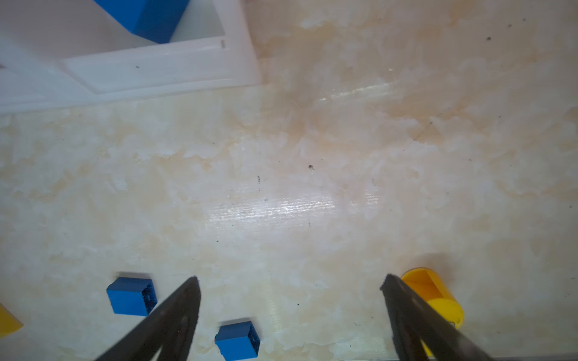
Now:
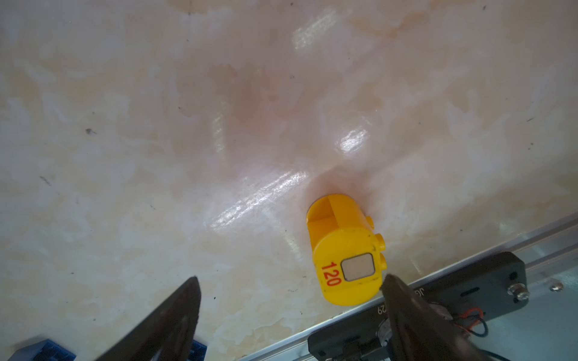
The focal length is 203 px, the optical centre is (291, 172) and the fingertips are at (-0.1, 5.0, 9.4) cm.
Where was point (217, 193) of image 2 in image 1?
[357, 234]
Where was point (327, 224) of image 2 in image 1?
[430, 290]
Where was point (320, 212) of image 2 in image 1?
[420, 278]
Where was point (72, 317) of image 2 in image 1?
[184, 271]
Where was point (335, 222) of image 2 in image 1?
[438, 292]
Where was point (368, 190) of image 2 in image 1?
[451, 277]
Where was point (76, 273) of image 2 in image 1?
[219, 242]
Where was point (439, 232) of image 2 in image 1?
[483, 327]
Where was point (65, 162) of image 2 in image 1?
[281, 175]
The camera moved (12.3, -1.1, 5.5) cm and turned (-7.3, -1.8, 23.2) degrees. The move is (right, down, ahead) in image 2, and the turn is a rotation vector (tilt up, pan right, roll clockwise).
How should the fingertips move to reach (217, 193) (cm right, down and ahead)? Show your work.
In image 1: (357, 234)
Lens distortion: small
With the camera's turn undone = (357, 234) rotated by (7.3, 1.8, -23.2) degrees = (376, 176)
Parallax in x = 376 − 217 = 159 px
Pixels from centre = 376 − 291 = 85 px
Depth = (focal length × move right − pixels from centre × move ahead) ÷ parallax = (203 × 12.3 − 85 × 5.5) ÷ 159 = (2496.9 − 467.5) ÷ 159 = 2029.4 ÷ 159 = 12.8 cm
Right of the camera = (x − centre x) × depth ÷ focal length = (217 − 291) × 12.8 ÷ 203 = -4.7 cm
Down from the camera = (y − centre y) × depth ÷ focal length = (193 − 172) × 12.8 ÷ 203 = 1.3 cm
From the fingertips = (right, down, depth) − fingertips = (-4.7, 1.3, 12.8) − (-0.1, 5.0, 9.4) = (-4.6, -3.7, 3.4) cm
Between the fingers? no
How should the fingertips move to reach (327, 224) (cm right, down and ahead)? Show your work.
In image 1: (430, 290)
Lens distortion: small
With the camera's turn undone = (430, 290) rotated by (7.3, 1.8, -23.2) degrees = (463, 198)
Parallax in x = 463 − 327 = 136 px
Pixels from centre = 463 − 291 = 172 px
Depth = (focal length × move right − pixels from centre × move ahead) ÷ parallax = (203 × 12.3 − 172 × 5.5) ÷ 136 = (2496.9 − 946) ÷ 136 = 1550.9 ÷ 136 = 11.4 cm
Right of the camera ≈ 2.0 cm
Down from the camera ≈ 2.7 cm
From the fingertips = (right, down, depth) − fingertips = (2.0, 2.7, 11.4) − (-0.1, 5.0, 9.4) = (2.1, -2.3, 2.0) cm
Between the fingers? no
